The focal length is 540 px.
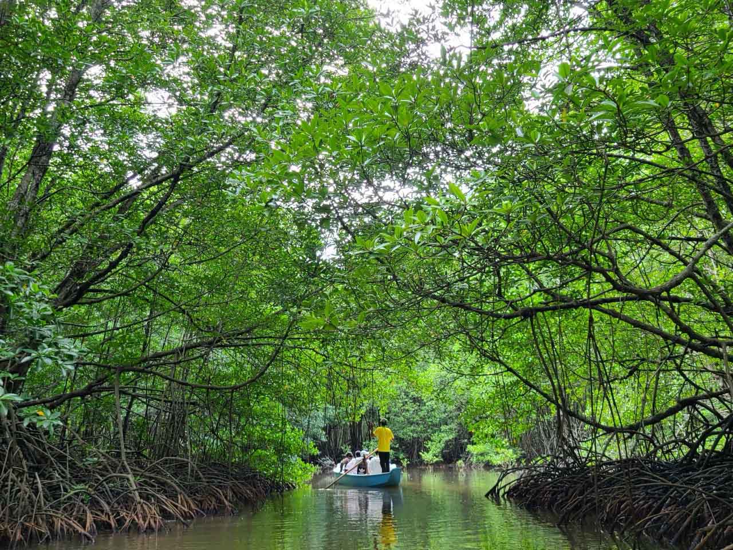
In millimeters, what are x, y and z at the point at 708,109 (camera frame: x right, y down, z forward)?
(2642, -1280, 4203)

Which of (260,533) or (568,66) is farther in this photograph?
(260,533)

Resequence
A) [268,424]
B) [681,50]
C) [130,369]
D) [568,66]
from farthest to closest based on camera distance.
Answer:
[268,424] → [130,369] → [681,50] → [568,66]

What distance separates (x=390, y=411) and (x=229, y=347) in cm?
1439

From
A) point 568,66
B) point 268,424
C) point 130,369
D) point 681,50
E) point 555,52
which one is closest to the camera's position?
point 568,66

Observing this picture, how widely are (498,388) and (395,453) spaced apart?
15079 millimetres

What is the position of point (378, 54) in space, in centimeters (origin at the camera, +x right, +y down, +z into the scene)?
(10, -185, 458)

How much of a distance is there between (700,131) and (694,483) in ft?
8.51

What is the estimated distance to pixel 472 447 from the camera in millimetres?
15906

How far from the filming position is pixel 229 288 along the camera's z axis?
619 centimetres

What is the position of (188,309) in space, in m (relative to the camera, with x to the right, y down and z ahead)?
(-2.08, 0.40, 6.38)

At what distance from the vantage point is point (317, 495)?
942cm

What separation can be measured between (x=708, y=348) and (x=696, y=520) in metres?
1.20

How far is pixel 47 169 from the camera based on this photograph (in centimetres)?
582

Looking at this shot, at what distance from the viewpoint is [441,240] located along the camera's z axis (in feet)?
9.13

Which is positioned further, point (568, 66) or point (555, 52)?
point (555, 52)

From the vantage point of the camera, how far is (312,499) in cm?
872

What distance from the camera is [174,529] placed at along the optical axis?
528 centimetres

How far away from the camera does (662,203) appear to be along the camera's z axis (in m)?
4.23

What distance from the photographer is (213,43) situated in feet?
17.7

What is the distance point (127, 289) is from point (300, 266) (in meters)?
2.51

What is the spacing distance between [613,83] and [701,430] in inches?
172
